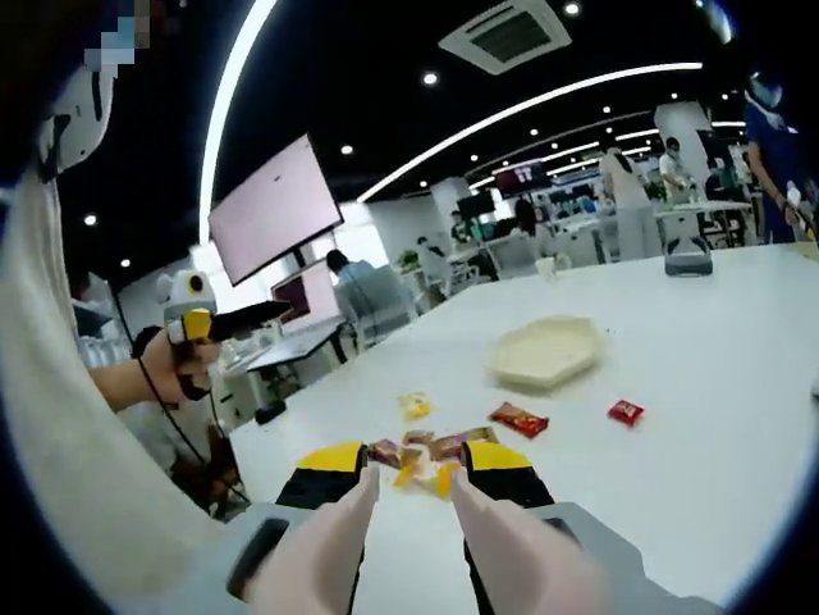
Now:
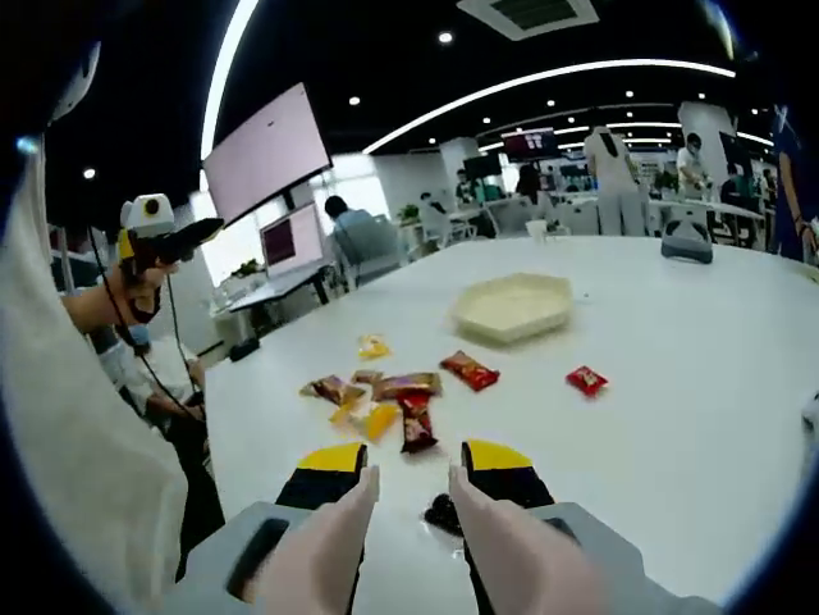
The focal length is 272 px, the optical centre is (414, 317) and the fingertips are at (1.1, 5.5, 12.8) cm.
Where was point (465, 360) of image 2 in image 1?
[514, 411]
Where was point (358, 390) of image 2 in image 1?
[414, 451]
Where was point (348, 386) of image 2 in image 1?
[403, 448]
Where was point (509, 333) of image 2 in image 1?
[550, 379]
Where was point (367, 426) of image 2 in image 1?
[436, 486]
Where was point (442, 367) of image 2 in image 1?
[492, 419]
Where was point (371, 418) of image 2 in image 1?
[439, 478]
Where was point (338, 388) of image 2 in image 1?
[394, 452]
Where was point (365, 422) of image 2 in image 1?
[433, 483]
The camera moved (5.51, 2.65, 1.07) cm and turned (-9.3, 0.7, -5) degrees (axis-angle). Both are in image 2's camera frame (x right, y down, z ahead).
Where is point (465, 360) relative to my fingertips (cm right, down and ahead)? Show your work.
Same point in image 1: (514, 411)
Lens distortion: too large to triangulate
Depth ≈ 32.9 cm
Right of the camera ≈ 6.3 cm
Down from the camera ≈ 5.4 cm
Offset = (right, down, depth) - fingertips = (6.3, 5.4, 32.9) - (1.1, 5.5, 12.8) = (5.2, -0.1, 20.1) cm
Would closing now pinch that exact spot? no
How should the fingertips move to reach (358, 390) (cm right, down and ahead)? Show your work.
Same point in image 1: (414, 451)
Lens distortion: small
Without the rotation = (414, 451) rotated by (9.3, -0.7, 5) degrees = (402, 399)
Shift in x = 402 - 358 = 44 px
Pixels from centre = 402 - 414 = -12 px
Depth = (focal length · move right - pixels from centre · move ahead) / shift = (272 · 5.51 - (-12) · 1.07) / 44 = (1498.72 - (-12.84)) / 44 = 1511.56 / 44 = 34.4 cm
Right of the camera ≈ -7.3 cm
Down from the camera ≈ 9.6 cm
Offset = (right, down, depth) - fingertips = (-7.3, 9.6, 34.4) - (1.1, 5.5, 12.8) = (-8.4, 4.1, 21.6) cm
Would closing now pinch that exact spot? no
